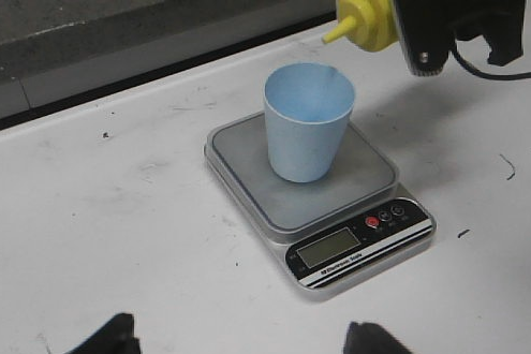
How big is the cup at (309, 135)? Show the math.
Physical span: about 10.1 cm
Opposite edges: (309, 62), (309, 181)
Span in the image = 181 - 62 = 119 px
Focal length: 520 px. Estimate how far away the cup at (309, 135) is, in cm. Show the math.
Distance from the camera = focal length * physical span / span in the image = 520 * 10.1 / 119 = 44.1 cm
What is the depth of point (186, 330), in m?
0.428
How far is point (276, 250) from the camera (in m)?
0.456
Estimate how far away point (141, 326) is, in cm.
43.0
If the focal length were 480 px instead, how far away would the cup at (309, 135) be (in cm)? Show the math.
Distance from the camera = focal length * physical span / span in the image = 480 * 10.1 / 119 = 40.7 cm
